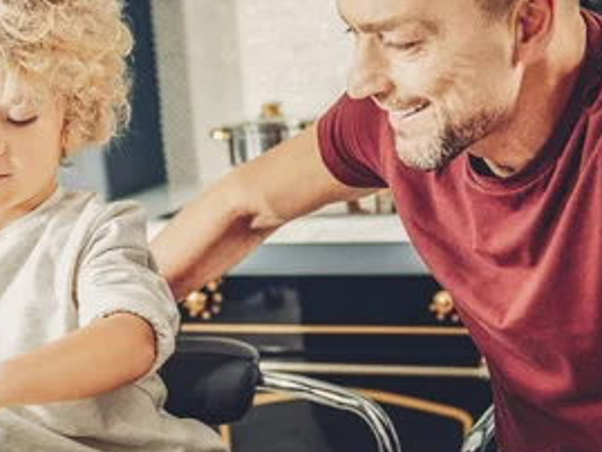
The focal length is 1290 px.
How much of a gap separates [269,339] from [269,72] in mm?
839

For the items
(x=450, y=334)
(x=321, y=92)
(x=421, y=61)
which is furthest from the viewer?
(x=321, y=92)

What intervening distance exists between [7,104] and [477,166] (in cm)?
56

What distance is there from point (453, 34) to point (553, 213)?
236 millimetres

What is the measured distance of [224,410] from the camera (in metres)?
1.57

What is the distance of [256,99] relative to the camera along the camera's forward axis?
3.35m

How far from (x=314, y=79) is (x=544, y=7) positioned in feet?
6.14

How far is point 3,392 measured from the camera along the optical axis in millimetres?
1218

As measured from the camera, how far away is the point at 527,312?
1474 mm

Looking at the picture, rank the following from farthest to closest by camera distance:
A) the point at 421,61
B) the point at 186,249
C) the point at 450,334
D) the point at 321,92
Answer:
the point at 321,92
the point at 450,334
the point at 186,249
the point at 421,61

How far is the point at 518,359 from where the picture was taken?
4.99 ft

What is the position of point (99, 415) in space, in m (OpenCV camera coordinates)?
(-0.22, 0.21, 1.41)

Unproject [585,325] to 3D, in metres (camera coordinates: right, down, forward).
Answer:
(0.31, 0.11, 1.44)

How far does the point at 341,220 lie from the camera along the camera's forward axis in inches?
107

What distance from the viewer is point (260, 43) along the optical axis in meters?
3.30

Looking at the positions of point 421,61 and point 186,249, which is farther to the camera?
point 186,249

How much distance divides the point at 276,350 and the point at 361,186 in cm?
97

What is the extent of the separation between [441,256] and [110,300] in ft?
1.52

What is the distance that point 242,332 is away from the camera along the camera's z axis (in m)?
2.78

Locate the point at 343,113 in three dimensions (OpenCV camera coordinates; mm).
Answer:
(58, -157, 1792)

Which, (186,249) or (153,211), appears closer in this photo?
(186,249)

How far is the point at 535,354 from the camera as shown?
150 cm
